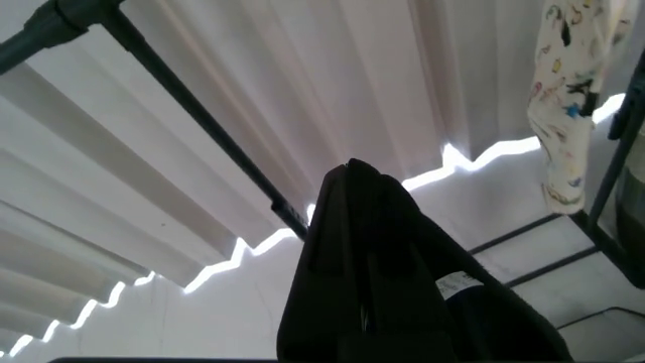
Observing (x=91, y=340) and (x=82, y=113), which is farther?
(x=91, y=340)

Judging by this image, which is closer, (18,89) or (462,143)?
(18,89)

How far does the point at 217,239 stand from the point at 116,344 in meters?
0.696

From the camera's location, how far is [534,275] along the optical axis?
3.299 ft

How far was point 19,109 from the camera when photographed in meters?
0.751

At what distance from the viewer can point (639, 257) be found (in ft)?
2.959

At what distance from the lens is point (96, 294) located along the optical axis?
1410 mm

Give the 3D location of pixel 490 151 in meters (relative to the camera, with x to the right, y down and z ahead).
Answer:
(0.659, -0.122, 1.248)

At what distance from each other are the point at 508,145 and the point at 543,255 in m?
0.426

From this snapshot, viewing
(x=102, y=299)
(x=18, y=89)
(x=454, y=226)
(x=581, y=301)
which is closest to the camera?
(x=18, y=89)

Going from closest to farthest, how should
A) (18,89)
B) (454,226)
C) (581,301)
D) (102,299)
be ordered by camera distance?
(18,89) → (581,301) → (454,226) → (102,299)

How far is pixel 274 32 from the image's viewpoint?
77.1cm

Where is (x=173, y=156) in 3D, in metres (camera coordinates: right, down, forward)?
(-0.426, -0.079, 0.968)

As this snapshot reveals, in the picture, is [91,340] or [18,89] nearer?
[18,89]

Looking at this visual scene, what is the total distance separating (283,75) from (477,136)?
77.5 cm

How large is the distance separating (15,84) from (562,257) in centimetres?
152.0

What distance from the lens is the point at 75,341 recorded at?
1530mm

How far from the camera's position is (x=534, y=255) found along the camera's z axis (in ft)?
3.388

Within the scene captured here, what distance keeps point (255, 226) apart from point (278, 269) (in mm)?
200

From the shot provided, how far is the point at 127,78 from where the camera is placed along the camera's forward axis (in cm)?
76.6

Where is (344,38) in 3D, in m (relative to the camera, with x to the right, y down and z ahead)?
(0.065, -0.364, 0.822)

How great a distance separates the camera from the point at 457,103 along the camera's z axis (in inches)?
42.63

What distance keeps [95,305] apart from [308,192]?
4.065ft
